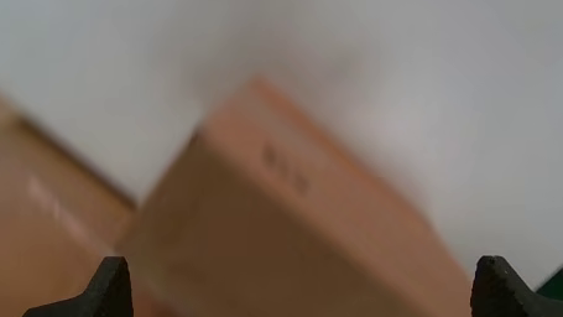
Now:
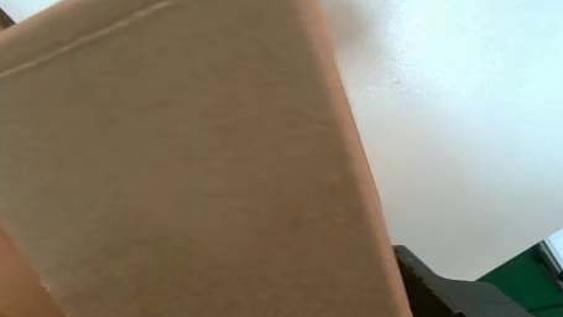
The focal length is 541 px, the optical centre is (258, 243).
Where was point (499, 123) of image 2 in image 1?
[473, 193]
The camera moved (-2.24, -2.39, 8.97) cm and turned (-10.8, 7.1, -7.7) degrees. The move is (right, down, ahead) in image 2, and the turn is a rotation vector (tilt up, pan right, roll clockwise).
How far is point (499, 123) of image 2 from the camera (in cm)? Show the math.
Same point in image 1: (473, 193)
Lens distortion: small
Corrected for the turn = (473, 193) rotated by (10.8, -7.1, 7.7) degrees = (415, 117)
Shift in x = 415 − 499 = -84 px
Pixels from centre = 415 − 258 = 157 px
Depth = (focal length × move right − pixels from centre × move ahead) ÷ shift = (541 × (-2.24) − 157 × 8.97) ÷ (-84) = (-1211.84 − 1408.29) ÷ (-84) = -2620.13 ÷ (-84) = 31.2 cm
